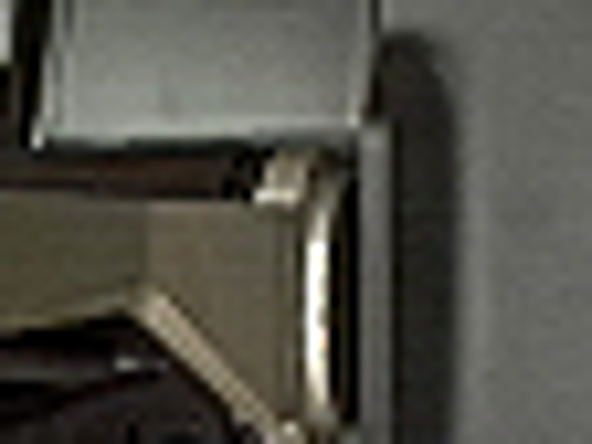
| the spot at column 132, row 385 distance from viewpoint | 27.2cm |
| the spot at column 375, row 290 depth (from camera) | 37.4cm |
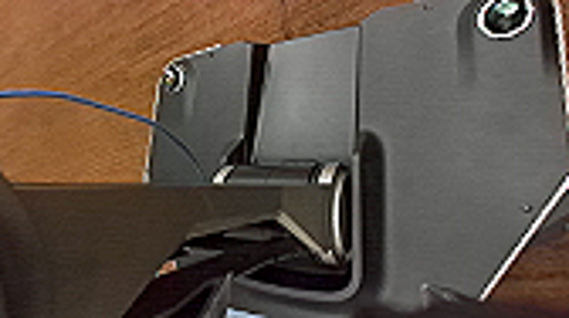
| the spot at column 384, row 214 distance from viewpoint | 38.5cm |
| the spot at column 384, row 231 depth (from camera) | 38.2cm |
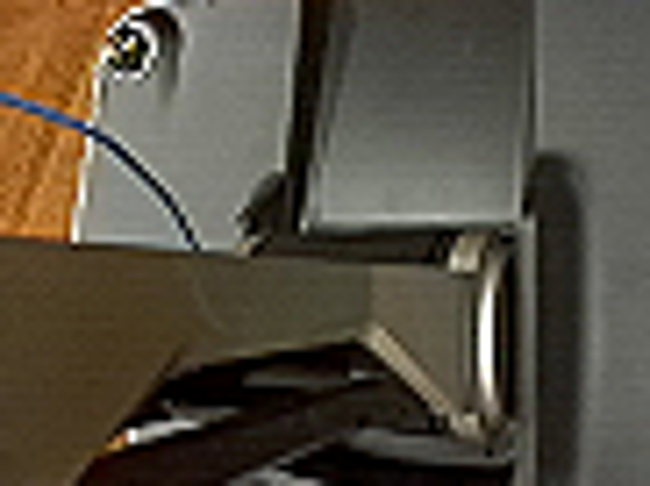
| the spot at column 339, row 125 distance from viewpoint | 52.7cm |
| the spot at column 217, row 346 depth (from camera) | 17.7cm |
